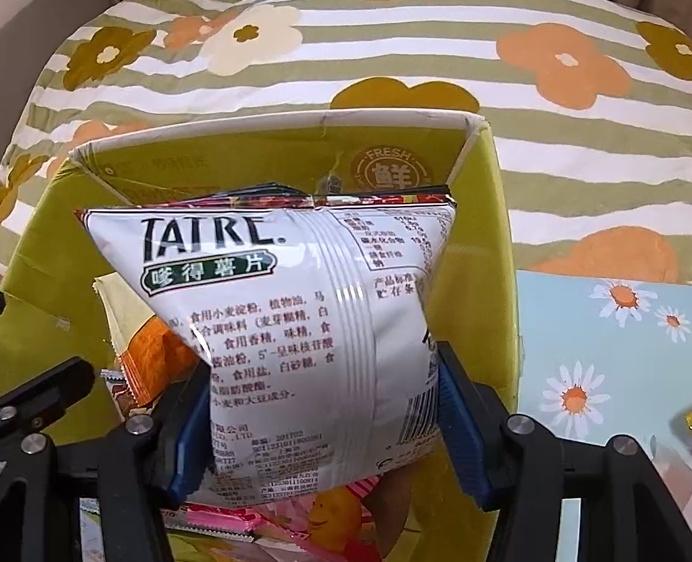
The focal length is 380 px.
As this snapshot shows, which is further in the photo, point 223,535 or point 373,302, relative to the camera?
point 223,535

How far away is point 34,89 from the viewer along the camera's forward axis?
0.754 metres

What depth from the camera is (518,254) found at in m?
0.449

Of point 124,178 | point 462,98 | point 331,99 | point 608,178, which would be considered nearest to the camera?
point 124,178

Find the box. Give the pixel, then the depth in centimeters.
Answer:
[482,226], 16.0 centimeters

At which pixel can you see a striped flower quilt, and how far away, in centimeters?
(451,33), 66.1 centimeters

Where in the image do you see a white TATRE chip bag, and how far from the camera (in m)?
(289, 313), 0.082 m

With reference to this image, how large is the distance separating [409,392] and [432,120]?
133mm

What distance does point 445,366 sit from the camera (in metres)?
0.102

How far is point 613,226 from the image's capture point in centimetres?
42.3

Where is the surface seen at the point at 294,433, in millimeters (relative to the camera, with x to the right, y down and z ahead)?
(-12, 37, 88)

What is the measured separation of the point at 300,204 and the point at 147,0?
1384 mm

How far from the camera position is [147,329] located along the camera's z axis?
21.4 centimetres

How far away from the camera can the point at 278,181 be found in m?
0.233

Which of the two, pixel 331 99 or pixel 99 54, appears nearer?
pixel 331 99

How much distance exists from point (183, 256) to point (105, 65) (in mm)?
1123

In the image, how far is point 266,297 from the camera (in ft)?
0.267

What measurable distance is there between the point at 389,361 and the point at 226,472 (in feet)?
0.172

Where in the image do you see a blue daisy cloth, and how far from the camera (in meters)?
(638, 344), 0.222 meters

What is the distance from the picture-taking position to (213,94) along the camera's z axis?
0.728 meters

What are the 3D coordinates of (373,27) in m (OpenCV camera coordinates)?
(0.067, -0.562, 0.715)
